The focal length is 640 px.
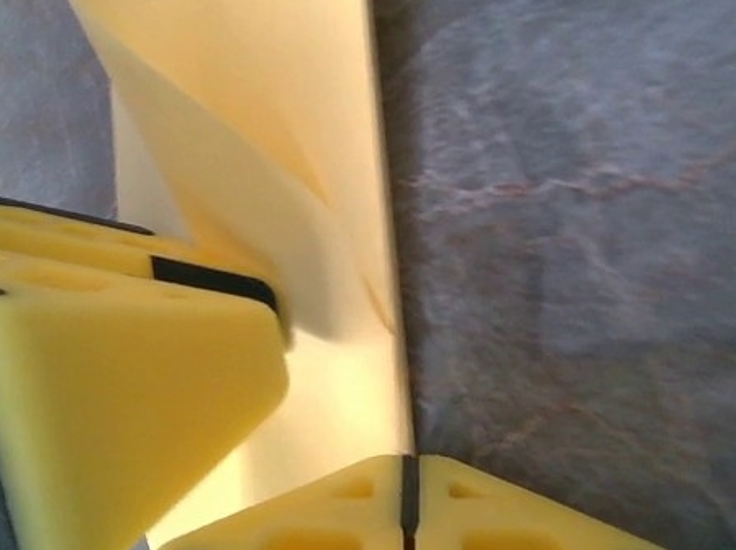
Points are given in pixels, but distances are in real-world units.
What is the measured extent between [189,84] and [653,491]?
0.10 m

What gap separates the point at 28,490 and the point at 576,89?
7.3 cm

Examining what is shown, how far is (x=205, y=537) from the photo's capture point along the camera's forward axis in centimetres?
7.0

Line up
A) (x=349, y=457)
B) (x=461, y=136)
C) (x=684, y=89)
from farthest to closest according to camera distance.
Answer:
(x=349, y=457), (x=461, y=136), (x=684, y=89)

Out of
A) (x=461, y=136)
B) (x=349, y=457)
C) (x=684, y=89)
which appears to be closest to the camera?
(x=684, y=89)

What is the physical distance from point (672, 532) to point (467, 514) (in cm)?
2.3

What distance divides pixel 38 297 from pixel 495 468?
0.06m

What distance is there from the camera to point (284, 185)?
106mm

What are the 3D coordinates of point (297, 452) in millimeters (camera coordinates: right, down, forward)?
(-12, 31, 114)

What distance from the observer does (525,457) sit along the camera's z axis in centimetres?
8.4

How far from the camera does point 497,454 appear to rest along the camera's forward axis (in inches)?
3.41

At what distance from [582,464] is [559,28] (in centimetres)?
5.2

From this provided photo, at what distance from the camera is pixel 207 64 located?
11.6 centimetres

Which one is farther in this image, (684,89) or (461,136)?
(461,136)

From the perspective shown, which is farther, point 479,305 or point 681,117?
point 479,305

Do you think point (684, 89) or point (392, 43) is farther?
point (392, 43)

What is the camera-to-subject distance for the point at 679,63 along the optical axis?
6.3 cm

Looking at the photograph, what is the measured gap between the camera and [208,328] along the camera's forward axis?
84 millimetres

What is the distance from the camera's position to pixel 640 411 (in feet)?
0.23

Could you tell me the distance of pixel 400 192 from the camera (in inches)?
3.63

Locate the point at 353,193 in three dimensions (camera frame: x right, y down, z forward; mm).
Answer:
(-2, -12, 96)

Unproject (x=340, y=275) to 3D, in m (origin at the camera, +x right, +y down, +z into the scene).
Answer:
(-0.004, 0.000, 0.100)
